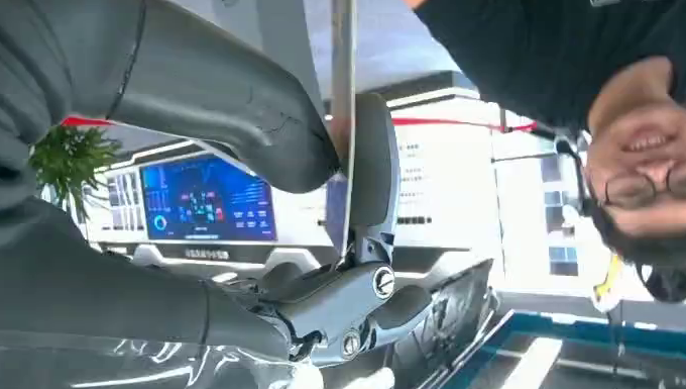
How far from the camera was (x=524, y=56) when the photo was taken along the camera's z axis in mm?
676

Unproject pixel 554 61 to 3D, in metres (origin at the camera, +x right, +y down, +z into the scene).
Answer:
(0.330, -0.208, 0.683)

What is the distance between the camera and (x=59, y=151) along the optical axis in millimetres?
2724

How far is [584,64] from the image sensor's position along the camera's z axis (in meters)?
0.690

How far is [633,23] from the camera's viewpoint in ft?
2.241

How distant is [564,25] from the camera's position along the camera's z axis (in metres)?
0.669

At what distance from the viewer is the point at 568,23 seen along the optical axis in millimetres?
668

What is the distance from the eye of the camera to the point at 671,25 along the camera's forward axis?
2.251 ft

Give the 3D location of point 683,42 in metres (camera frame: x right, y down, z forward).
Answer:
(0.536, -0.239, 0.689)

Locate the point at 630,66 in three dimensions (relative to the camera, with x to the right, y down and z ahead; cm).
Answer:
(45.1, -20.2, 68.7)

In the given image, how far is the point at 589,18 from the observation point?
2.196ft

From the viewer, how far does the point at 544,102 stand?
71.4 cm

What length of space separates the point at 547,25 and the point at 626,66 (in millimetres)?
146
